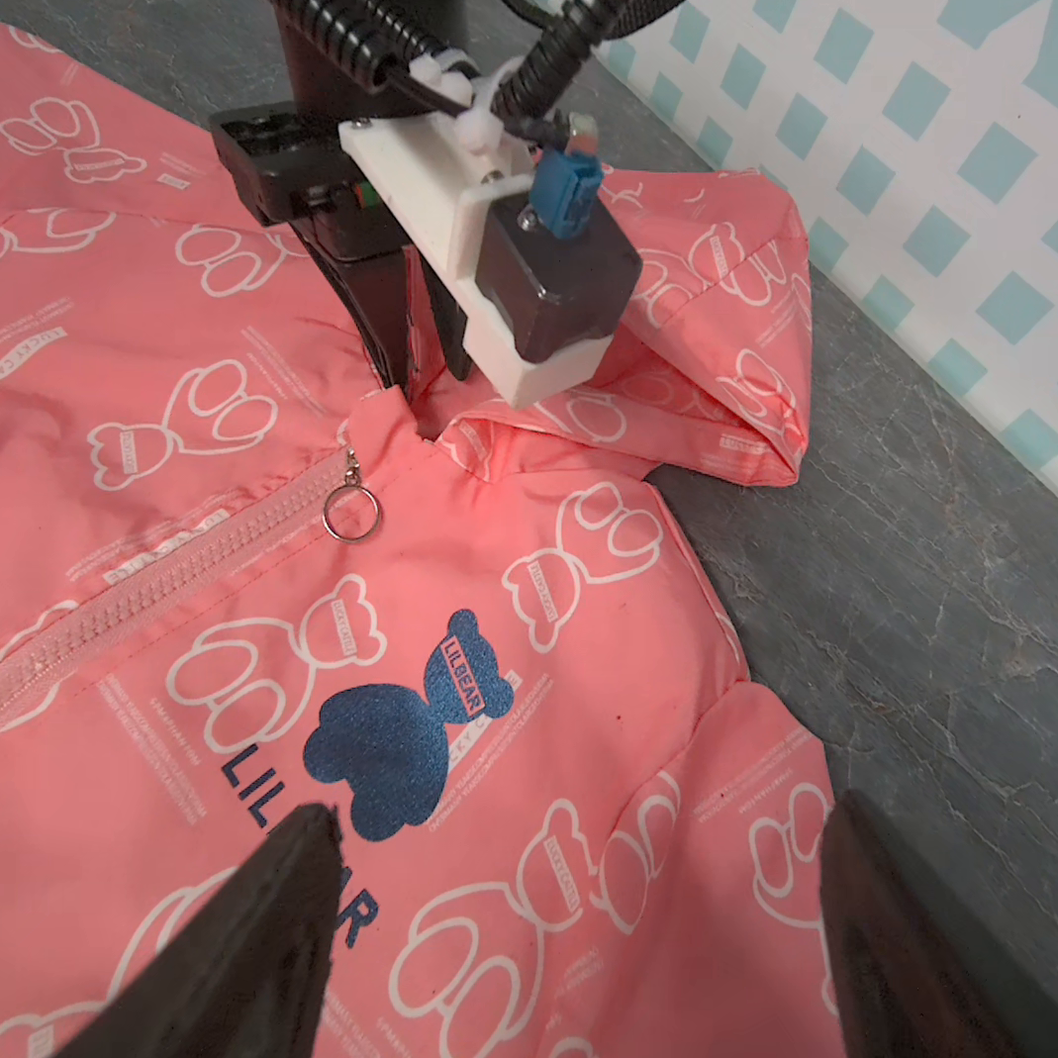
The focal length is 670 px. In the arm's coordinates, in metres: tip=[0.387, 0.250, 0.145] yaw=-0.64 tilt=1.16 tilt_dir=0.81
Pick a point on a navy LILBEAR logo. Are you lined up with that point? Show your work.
Navy LILBEAR logo: at (378, 745)
Where the gripper would land, going straight down: (463, 958)
Error right in the image ≈ -0.034 m
Error up in the image ≈ 0.054 m
Image right, in the arm's axes = (cos(yaw), sin(yaw)) = (cos(-0.64), sin(-0.64)) = (0.802, -0.597)
Image up, in the arm's axes = (-sin(yaw), cos(yaw)) = (0.597, 0.802)
Move = error right × image right + error up × image up = -0.034 × (0.802, -0.597) + 0.054 × (0.597, 0.802) = (0.005, 0.064) m
New position = tip + move = (0.387, 0.250) + (0.005, 0.064) = (0.392, 0.314) m
Length of the move = √(0.005² + 0.064²) = 0.064 m
Lined up (within 0.02 m)? 0.064 ≥ 0.02, so no
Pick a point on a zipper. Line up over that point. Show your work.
Zipper: at (74, 641)
Where the gripper would land, going straight down: (463, 958)
Error right in the image ≈ -0.132 m
Error up in the image ≈ 0.075 m
Image right, in the arm's axes = (cos(yaw), sin(yaw)) = (cos(-0.64), sin(-0.64)) = (0.802, -0.597)
Image up, in the arm's axes = (-sin(yaw), cos(yaw)) = (0.597, 0.802)
Move = error right × image right + error up × image up = -0.132 × (0.802, -0.597) + 0.075 × (0.597, 0.802) = (-0.061, 0.139) m
New position = tip + move = (0.387, 0.250) + (-0.061, 0.139) = (0.326, 0.389) m
Length of the move = √((-0.061)² + 0.139²) = 0.152 m
Lined up before moving (within 0.02 m)? 0.152 ≥ 0.02, so no
